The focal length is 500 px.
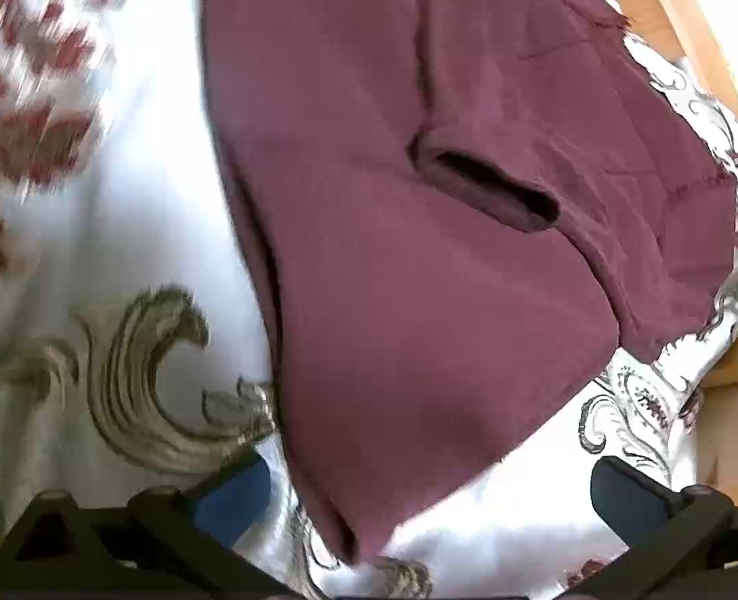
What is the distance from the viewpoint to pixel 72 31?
113mm

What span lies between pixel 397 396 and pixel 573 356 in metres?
0.109

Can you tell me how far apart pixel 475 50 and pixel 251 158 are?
0.237 m

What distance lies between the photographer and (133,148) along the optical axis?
0.125 metres

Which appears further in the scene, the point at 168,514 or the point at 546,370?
the point at 546,370

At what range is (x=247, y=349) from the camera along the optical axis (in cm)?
14.2

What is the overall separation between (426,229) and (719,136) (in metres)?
0.454

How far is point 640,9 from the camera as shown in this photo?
1.683ft

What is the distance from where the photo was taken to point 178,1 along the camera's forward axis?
0.460 ft

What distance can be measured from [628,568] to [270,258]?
0.124 meters

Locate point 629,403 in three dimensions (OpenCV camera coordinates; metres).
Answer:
(0.144, 0.056, 0.249)

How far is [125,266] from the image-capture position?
4.90 inches

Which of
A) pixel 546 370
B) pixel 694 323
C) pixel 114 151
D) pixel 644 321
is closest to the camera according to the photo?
pixel 114 151

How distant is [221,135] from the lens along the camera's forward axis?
0.146 metres

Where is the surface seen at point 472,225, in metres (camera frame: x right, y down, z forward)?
(0.048, -0.035, 0.232)

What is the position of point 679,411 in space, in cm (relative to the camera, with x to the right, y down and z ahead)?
(23.1, 8.1, 31.8)

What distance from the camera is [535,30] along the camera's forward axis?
36.4 cm

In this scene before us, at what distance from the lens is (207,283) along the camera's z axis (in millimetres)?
136

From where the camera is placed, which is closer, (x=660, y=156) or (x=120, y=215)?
(x=120, y=215)

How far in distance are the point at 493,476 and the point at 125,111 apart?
0.179m

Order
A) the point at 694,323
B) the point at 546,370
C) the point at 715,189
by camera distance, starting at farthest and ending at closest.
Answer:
the point at 715,189 > the point at 694,323 > the point at 546,370

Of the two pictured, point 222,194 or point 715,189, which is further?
point 715,189
